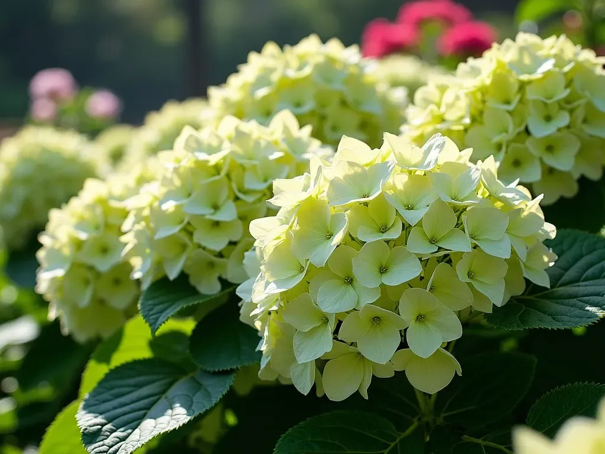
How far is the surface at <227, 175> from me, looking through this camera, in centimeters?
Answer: Estimated at 59.7 cm.
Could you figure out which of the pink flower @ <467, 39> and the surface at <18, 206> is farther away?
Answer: It's the pink flower @ <467, 39>.
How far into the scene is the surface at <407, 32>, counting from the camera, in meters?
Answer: Maybe 1.204 m.
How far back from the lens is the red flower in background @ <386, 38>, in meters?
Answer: 1.189 m, roughly.
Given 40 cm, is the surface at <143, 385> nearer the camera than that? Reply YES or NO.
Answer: NO
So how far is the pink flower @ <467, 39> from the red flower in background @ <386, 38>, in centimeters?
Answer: My estimate is 13.5 cm.
